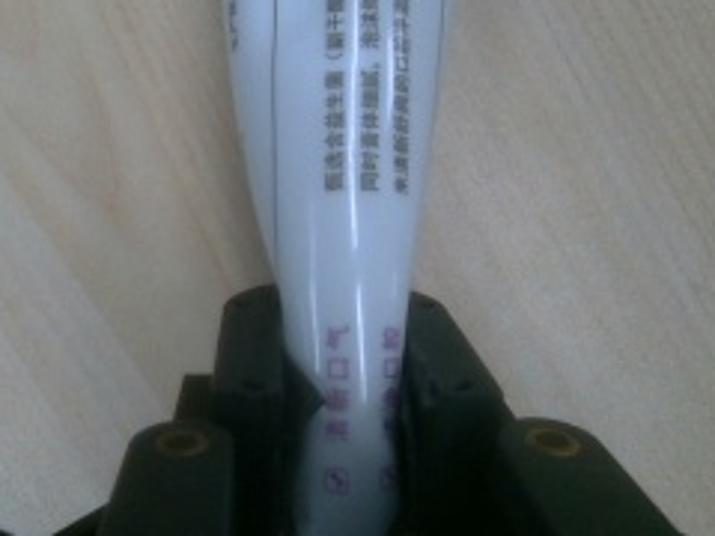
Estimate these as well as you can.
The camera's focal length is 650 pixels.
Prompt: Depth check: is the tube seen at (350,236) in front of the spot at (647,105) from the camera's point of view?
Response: Yes.

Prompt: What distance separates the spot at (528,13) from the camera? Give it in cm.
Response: Approx. 12.1 cm.

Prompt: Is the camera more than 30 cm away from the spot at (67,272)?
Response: No.

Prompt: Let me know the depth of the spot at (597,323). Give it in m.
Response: Approx. 0.124 m.

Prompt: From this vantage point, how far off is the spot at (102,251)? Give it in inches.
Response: Approx. 4.4 in.

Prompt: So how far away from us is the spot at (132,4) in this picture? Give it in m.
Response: Approx. 0.112 m.

